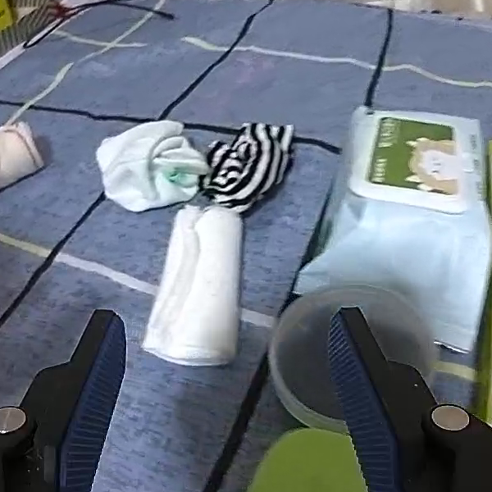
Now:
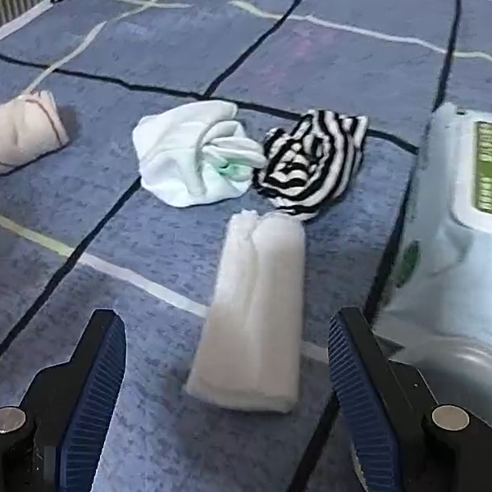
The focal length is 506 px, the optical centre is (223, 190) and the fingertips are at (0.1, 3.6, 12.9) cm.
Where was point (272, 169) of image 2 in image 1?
[215, 175]
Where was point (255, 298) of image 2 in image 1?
[199, 277]
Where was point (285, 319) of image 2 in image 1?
[225, 291]
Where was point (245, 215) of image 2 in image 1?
[189, 209]
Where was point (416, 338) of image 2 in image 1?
[327, 291]
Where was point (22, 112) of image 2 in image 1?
[3, 141]
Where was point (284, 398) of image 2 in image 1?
[226, 354]
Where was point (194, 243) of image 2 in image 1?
[150, 238]
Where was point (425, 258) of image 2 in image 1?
[335, 230]
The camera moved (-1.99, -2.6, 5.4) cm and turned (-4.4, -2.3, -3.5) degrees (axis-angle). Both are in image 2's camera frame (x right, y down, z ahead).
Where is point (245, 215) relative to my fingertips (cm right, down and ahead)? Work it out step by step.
Same point in image 1: (189, 209)
Lens distortion: small
Without the rotation = (189, 209) rotated by (4.4, 2.3, 3.5) degrees = (209, 169)
Disparity in y = 169 - 215 = -46 px
Pixels from centre = 169 - 190 = -21 px
Depth = (focal length × move down - pixels from centre × move ahead) / disparity = (506 × (-2.6) - (-21) × 5.4) / (-46) = (-1315.6 - (-113.4)) / (-46) = -1202.2 / (-46) = 26.1 cm
Right of the camera = (x - centre x) × depth / focal length = (245 - 223) × 26.1 / 506 = 1.1 cm
Down from the camera = (y - centre y) × depth / focal length = (215 - 190) × 26.1 / 506 = 1.3 cm
From the fingertips = (right, down, depth) - fingertips = (1.1, 1.3, 26.1) - (0.1, 3.6, 12.9) = (1.0, -2.3, 13.2) cm
If I closed now, would that point be between the fingertips? no
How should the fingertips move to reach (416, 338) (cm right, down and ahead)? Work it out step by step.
Same point in image 1: (327, 291)
Lens distortion: too large to triangulate
Depth ≈ 19.2 cm
Right of the camera ≈ 8.0 cm
Down from the camera ≈ 6.1 cm
From the fingertips = (right, down, depth) - fingertips = (8.0, 6.1, 19.2) - (0.1, 3.6, 12.9) = (7.9, 2.5, 6.3) cm
If I closed now, would that point be between the fingertips? no
